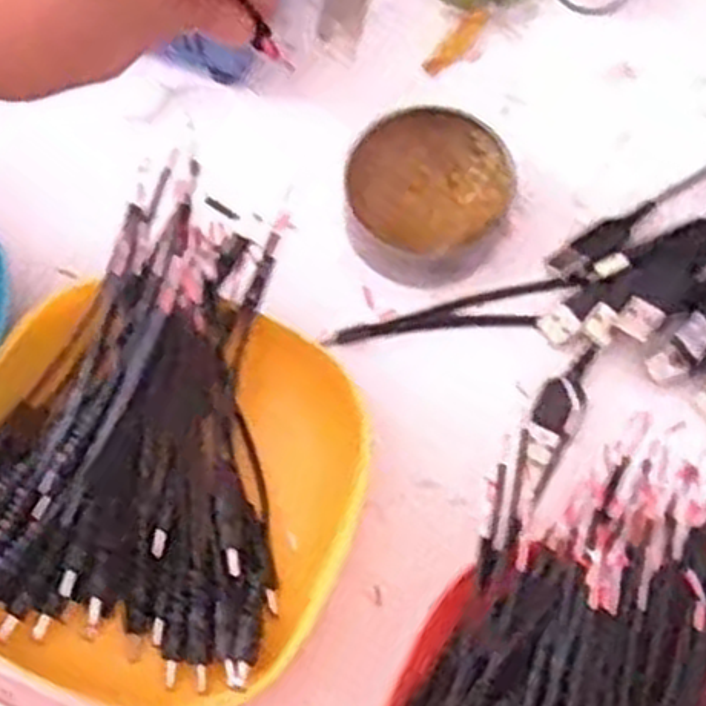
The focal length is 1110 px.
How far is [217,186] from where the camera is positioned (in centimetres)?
43.9

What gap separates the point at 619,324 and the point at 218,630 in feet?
0.577

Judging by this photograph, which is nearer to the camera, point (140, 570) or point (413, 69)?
point (140, 570)

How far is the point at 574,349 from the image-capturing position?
0.414 m

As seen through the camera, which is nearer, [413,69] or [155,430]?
[155,430]

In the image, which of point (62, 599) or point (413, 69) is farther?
point (413, 69)

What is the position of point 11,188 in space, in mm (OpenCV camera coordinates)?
(-143, -69, 459)

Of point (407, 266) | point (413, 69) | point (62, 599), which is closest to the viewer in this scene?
point (62, 599)

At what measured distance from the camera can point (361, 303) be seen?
426mm

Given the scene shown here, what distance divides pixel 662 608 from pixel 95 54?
0.236m

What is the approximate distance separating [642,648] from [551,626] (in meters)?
0.029

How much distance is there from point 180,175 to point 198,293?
4.5 centimetres

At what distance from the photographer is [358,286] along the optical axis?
16.96 inches

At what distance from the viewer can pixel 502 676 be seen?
0.342 meters

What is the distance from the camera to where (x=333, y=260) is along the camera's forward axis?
0.432 meters

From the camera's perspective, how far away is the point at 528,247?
1.410 feet

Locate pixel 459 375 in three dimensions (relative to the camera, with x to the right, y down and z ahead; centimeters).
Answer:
(4.0, 0.8, 41.7)

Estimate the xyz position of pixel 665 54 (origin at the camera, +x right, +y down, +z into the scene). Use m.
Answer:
(0.127, -0.122, 0.459)

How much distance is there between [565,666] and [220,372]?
0.149 m

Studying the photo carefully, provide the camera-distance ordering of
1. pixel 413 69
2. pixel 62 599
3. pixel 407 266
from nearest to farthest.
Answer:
1. pixel 62 599
2. pixel 407 266
3. pixel 413 69

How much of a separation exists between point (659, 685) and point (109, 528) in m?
0.184

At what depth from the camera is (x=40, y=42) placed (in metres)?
0.288

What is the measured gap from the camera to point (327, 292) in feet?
1.394
